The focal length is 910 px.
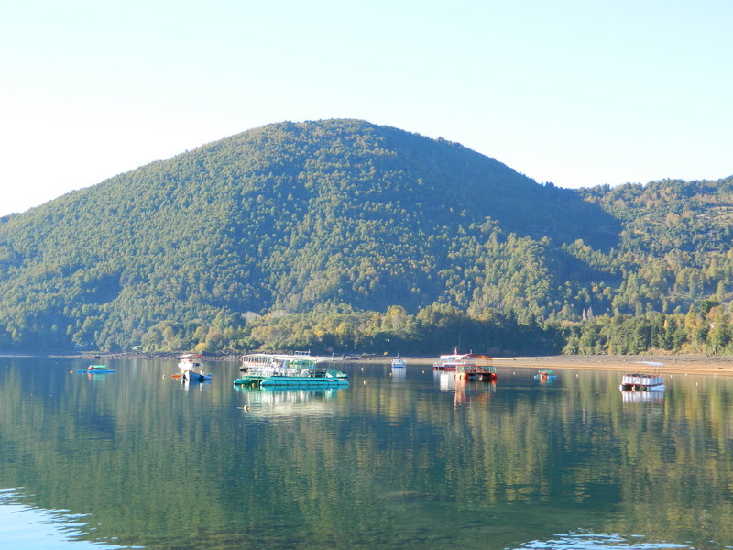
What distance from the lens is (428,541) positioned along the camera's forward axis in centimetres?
4294

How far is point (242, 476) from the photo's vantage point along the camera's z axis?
5822 cm

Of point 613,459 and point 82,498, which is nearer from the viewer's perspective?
point 82,498

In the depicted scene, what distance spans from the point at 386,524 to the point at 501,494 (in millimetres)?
9584

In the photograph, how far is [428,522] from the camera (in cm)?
4659

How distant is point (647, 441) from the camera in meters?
74.2

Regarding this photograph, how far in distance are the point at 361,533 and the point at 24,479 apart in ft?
83.7

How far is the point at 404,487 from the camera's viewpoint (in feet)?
180

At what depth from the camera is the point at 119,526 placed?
153 ft

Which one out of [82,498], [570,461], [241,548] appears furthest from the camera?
[570,461]

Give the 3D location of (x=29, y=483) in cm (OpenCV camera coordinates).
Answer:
(-2112, 1307, 5694)

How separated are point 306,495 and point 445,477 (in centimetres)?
1010

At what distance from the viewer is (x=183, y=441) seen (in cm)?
7456

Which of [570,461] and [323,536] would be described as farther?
[570,461]

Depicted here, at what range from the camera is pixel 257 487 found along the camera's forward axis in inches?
2156

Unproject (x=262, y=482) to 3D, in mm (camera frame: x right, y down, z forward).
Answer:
(-6421, 12814, 56062)

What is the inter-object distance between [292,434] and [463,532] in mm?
35405

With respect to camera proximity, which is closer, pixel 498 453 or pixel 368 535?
pixel 368 535

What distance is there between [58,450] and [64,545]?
28589 millimetres

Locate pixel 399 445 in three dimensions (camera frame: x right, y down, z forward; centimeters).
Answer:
(258, 1349, 7206)

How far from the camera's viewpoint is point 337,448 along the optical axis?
69812 millimetres

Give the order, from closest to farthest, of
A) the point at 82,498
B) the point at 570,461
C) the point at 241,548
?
the point at 241,548 < the point at 82,498 < the point at 570,461

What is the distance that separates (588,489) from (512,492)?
5051 mm
